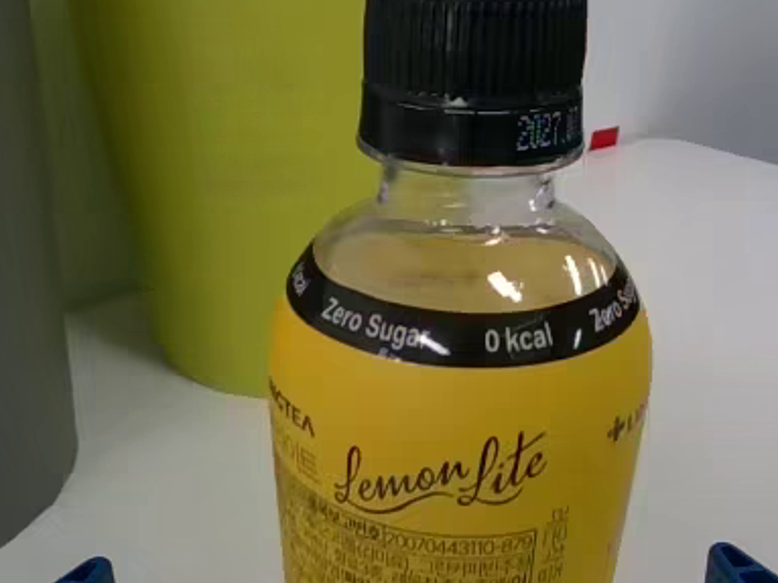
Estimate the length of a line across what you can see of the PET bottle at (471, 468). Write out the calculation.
Real span ≈ 5.6 cm
Edge pixels: (275, 468), (634, 468)
Apparent span = 634 - 275 = 359 px
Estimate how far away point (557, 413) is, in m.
0.11
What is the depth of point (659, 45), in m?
0.73
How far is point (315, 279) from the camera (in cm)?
11.5
